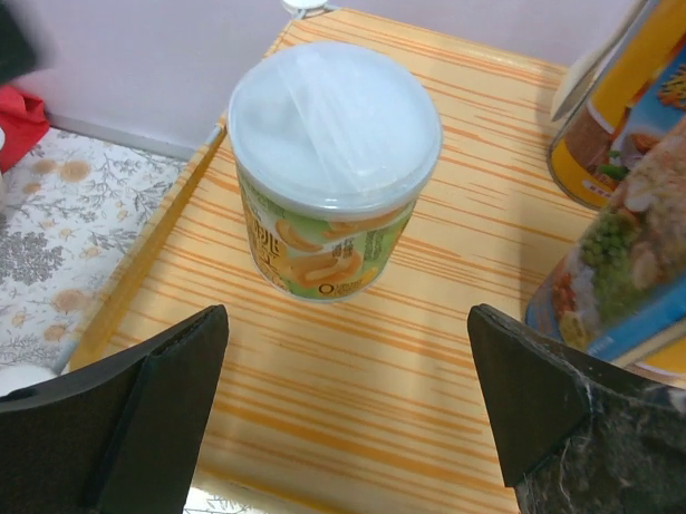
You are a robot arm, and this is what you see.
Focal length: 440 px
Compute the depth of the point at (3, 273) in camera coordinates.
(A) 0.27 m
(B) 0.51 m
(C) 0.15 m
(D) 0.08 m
(B)
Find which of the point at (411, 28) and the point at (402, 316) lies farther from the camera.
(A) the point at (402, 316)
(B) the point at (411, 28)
(B)
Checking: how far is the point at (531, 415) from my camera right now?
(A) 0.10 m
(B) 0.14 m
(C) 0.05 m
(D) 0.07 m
(A)
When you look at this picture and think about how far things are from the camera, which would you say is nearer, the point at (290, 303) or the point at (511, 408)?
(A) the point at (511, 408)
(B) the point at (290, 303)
(A)
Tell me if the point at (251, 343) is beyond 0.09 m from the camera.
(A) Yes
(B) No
(A)
